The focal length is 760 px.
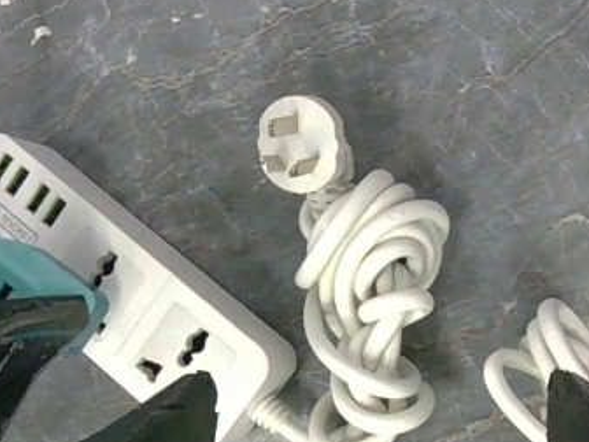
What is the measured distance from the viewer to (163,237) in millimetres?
342

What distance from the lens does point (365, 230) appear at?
26.9cm

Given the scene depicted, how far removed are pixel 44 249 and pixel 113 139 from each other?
7.7cm

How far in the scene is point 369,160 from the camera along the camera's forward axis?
0.32m

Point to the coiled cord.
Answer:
[370, 292]

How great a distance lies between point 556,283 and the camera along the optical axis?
292 mm

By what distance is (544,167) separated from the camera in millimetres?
298

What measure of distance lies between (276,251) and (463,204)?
0.268 ft

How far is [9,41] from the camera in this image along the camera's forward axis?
0.37 metres

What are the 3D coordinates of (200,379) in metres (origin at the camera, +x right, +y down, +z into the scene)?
(-0.017, 0.030, 0.141)

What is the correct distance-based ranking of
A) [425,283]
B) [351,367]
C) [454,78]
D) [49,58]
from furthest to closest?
[49,58], [454,78], [425,283], [351,367]

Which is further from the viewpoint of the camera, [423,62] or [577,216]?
[423,62]

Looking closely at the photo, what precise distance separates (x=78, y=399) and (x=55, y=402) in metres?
0.01

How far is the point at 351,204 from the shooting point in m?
0.27

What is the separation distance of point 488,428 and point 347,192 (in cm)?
11.1

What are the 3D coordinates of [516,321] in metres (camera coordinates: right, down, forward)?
(0.090, 0.040, 0.295)

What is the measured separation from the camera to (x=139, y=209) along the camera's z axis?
34.7cm
